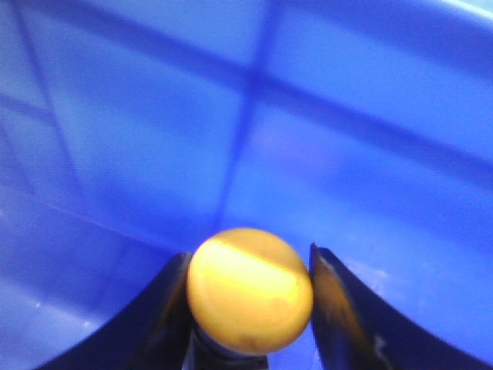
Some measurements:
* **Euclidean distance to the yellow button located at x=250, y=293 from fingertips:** 2.7 centimeters
